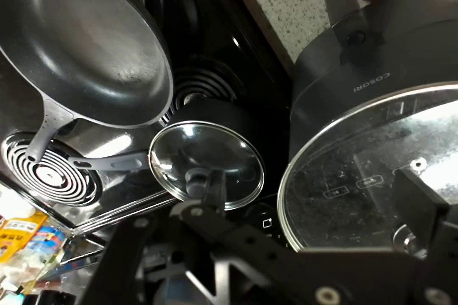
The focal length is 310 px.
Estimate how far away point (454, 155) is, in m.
0.261
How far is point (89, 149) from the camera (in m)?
0.647
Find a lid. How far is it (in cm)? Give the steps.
Location: (197, 147)
Edge pixels: (150, 151), (263, 175)
Span in pixels = sqrt((263 - 150)**2 + (175 - 151)**2) = 116 px
Physical span ~ 18.0 cm
Depth = focal length * physical span / span in pixels = 310 * 18.0 / 116 = 48.1 cm
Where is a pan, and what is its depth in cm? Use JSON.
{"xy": [82, 45], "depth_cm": 49.0}
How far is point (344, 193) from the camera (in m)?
0.303
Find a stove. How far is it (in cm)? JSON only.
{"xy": [227, 68], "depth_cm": 48.1}
